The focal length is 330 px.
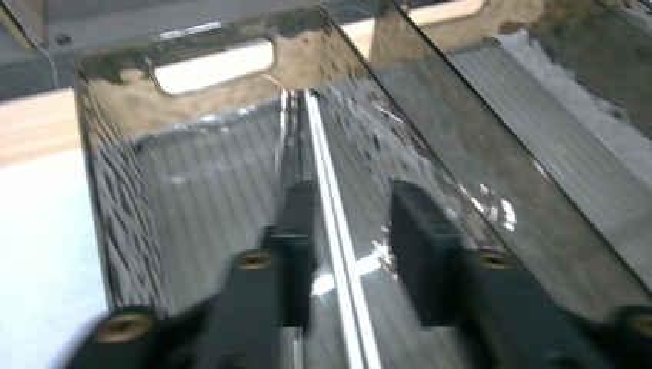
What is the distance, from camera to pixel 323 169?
0.790ft

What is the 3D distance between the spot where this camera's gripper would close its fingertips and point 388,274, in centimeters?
10.8

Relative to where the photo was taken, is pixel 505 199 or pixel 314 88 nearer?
pixel 505 199

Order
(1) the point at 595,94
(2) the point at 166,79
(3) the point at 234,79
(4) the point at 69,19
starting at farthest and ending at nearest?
(4) the point at 69,19
(1) the point at 595,94
(3) the point at 234,79
(2) the point at 166,79

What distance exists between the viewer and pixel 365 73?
20.2 cm

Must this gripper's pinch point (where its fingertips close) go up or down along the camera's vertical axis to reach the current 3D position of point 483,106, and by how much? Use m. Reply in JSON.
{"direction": "up", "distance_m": 0.051}

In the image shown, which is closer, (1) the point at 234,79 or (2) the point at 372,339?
(2) the point at 372,339

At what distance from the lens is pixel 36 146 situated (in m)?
0.264

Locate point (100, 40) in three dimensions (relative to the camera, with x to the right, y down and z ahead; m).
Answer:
(-0.887, -0.569, 1.303)

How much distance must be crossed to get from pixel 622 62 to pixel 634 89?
0.074 feet

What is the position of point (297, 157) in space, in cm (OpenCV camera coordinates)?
(-2.1, -2.0, 24.7)

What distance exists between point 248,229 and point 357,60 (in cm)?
12.7

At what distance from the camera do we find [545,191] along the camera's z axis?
164mm

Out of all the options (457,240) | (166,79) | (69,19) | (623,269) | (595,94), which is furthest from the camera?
(69,19)

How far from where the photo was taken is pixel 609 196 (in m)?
0.247

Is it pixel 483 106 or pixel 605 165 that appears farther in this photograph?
pixel 605 165

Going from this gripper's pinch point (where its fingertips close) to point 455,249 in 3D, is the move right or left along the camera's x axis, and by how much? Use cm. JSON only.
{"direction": "right", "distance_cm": 2.0}

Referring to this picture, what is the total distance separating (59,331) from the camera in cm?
17.9

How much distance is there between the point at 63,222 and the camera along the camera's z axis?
0.212 meters

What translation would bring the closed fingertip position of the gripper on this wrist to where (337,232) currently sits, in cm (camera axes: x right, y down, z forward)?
(-0.2, 2.4, 10.4)

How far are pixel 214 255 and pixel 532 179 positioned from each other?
184mm

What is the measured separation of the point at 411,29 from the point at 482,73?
12.8 cm

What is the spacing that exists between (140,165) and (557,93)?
0.352m

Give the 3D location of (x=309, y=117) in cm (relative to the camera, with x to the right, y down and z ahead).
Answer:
(-1.3, -5.4, 26.7)

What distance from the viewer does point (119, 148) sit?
204 mm

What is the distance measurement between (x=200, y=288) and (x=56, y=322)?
0.252ft

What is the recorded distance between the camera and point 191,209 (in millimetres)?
221
